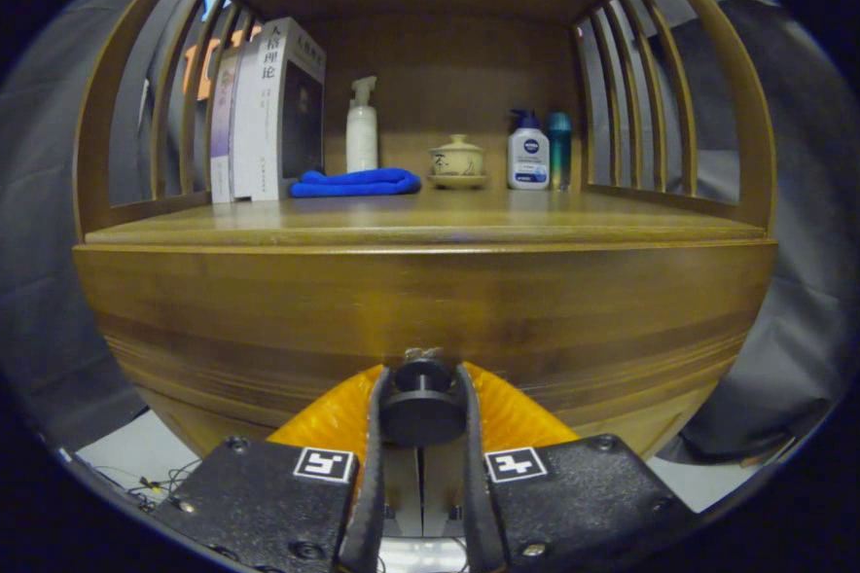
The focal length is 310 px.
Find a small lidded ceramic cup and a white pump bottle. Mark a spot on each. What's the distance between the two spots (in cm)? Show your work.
Small lidded ceramic cup: at (457, 160), depth ≈ 38.3 cm
White pump bottle: at (361, 128), depth ≈ 40.6 cm
Difference in the image plane ≈ 14.6 cm
Depth difference = 40.6 - 38.3 = 2.3 cm
Straight-line distance = √(difference in the image plane² + depth difference²) = √(14.6² + 2.3²) = 14.8 cm
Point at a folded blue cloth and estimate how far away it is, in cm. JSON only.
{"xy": [355, 182], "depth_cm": 32.7}
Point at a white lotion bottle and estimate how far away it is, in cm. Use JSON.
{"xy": [527, 156], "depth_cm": 42.4}
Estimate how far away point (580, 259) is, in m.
0.132
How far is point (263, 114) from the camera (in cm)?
28.7
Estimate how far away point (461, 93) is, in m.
0.436
